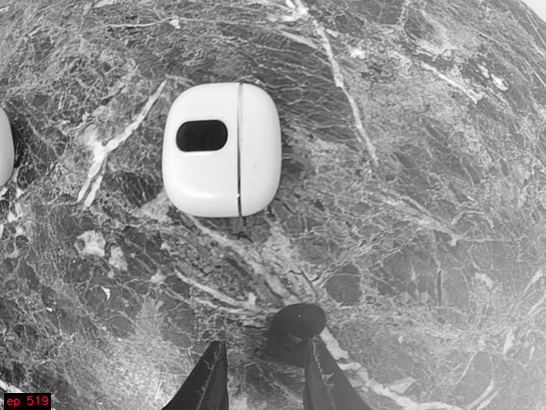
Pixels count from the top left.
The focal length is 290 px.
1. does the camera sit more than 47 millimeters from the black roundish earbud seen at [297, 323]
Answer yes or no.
yes
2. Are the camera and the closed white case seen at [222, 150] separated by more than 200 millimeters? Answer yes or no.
no
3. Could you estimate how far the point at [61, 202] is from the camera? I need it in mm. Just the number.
115
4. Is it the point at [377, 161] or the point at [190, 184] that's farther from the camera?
point at [377, 161]
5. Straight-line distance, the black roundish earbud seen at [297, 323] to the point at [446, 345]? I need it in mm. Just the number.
78
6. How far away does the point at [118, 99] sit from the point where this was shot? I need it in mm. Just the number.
125
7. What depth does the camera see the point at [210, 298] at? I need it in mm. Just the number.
113
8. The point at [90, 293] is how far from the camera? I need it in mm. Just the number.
110
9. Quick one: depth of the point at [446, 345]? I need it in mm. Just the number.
113
